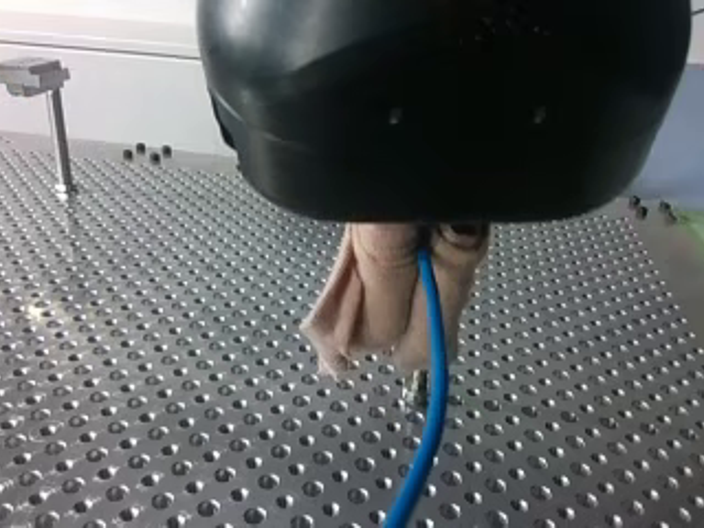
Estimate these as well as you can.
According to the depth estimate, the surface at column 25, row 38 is 117.7 cm from the camera.
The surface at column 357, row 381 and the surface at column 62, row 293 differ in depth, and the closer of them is the surface at column 357, row 381.
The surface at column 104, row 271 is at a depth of 47.5 cm.
